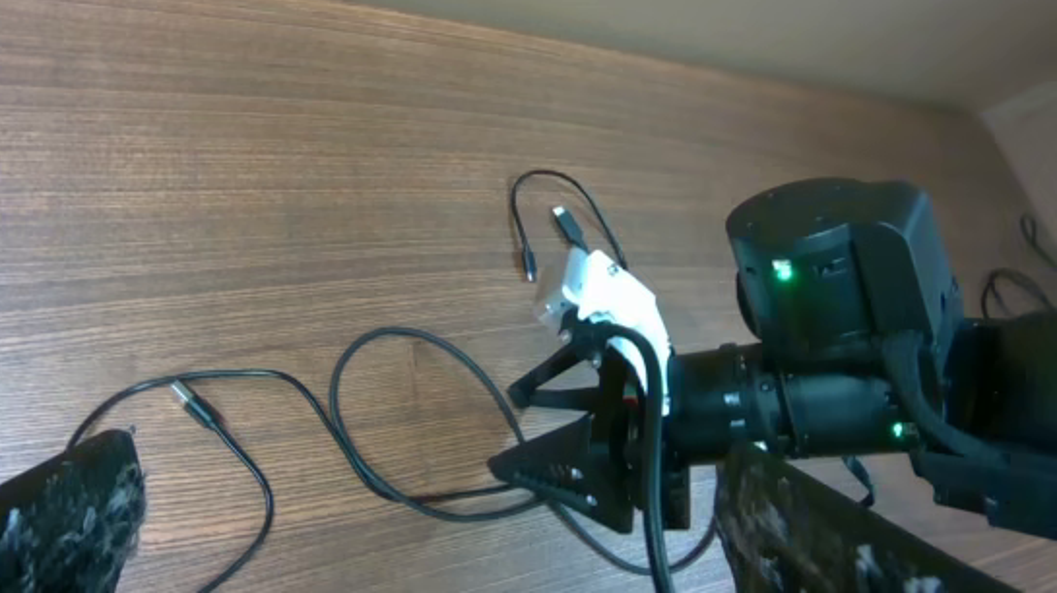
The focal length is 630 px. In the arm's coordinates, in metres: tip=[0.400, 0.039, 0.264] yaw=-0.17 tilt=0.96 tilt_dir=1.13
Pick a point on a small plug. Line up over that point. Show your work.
Small plug: at (196, 407)
Spot straight below the gripper: (244, 528)
Offset right in the picture ≈ -0.033 m
Offset up in the picture ≈ 0.059 m
Picture right, in the arm's axes = (cos(yaw), sin(yaw)) = (cos(-0.17), sin(-0.17)) = (0.986, -0.169)
Picture up, in the arm's axes = (-sin(yaw), cos(yaw)) = (0.169, 0.986)
Move = offset right × picture right + offset up × picture up = -0.033 × (0.986, -0.169) + 0.059 × (0.169, 0.986) = (-0.023, 0.064) m
Target = tip + move = (0.400, 0.039) + (-0.023, 0.064) = (0.377, 0.103) m
Length of the move = √((-0.023)² + 0.064²) = 0.068 m
Lined up to begin with (within 0.02 m)? 0.068 ≥ 0.02, so no
